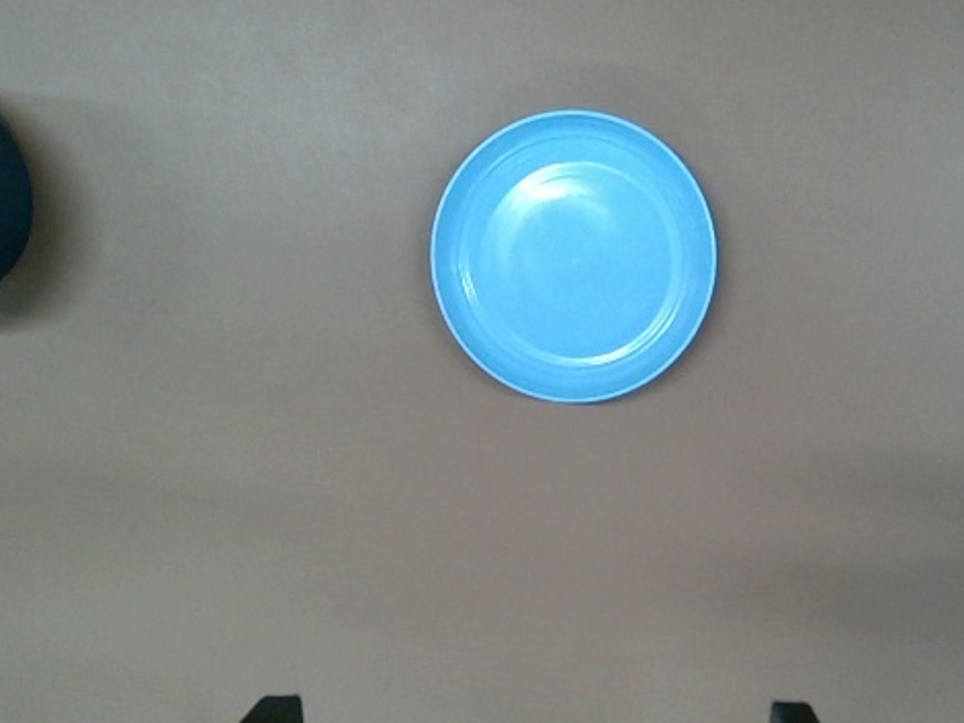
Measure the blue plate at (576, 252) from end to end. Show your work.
True size ≈ 19.9 cm
Edge pixels: (574, 111), (574, 402)
Size in pixels = 402 − 111 = 291 px
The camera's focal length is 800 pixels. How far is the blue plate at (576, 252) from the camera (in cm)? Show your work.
Depth = focal length × true size ÷ size in pixels = 800 × 19.9 ÷ 291 = 54.7 cm
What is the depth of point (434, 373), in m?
0.593
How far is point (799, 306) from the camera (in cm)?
56.3
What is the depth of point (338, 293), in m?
0.586
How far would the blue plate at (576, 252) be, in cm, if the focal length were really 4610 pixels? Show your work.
Depth = focal length × true size ÷ size in pixels = 4610 × 19.9 ÷ 291 = 315.3 cm
